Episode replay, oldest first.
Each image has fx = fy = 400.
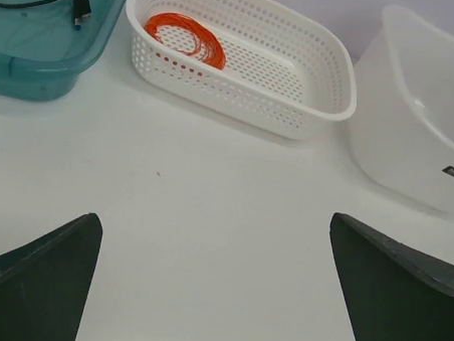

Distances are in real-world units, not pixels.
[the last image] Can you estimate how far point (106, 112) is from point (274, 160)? roughly 24.4 centimeters
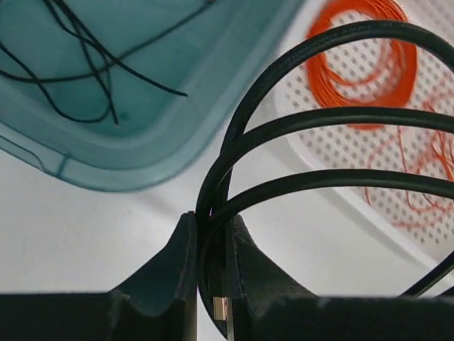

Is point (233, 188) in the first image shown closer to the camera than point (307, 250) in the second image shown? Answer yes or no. no
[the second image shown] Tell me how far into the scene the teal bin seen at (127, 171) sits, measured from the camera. roughly 27.0 centimeters
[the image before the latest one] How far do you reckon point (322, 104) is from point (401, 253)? roughly 57.4 centimeters
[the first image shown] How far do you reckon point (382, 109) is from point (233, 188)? roughly 25.4 centimeters
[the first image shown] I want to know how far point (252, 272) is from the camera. roughly 45.8 centimeters
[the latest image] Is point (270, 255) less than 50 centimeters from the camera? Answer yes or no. yes
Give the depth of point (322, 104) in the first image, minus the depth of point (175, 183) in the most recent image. 28.7 centimeters
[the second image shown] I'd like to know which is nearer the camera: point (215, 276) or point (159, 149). point (215, 276)
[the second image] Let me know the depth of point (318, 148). roughly 39.8 centimeters
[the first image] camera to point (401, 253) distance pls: roughly 10.1 centimeters
